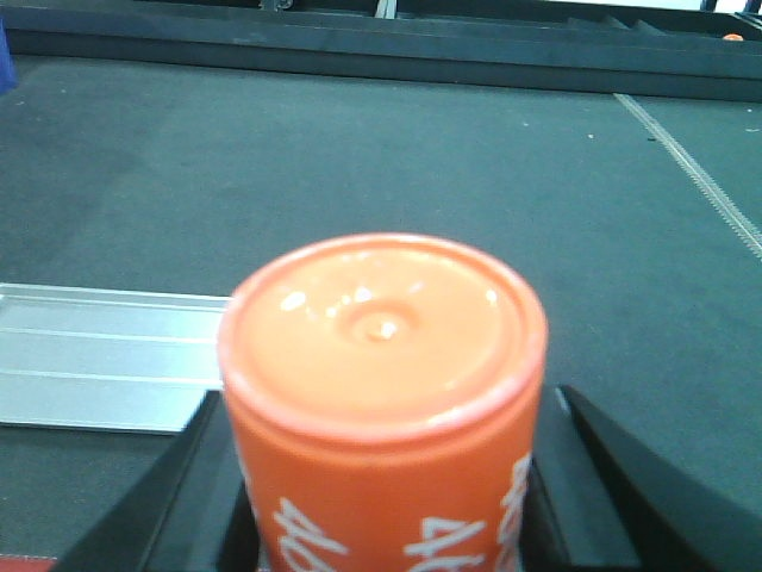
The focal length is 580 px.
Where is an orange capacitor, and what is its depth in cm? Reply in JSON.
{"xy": [383, 395], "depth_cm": 7.2}
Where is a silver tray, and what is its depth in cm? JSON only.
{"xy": [108, 359], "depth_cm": 44.1}
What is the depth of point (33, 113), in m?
0.829
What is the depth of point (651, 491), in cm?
7.3
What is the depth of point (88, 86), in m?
0.933
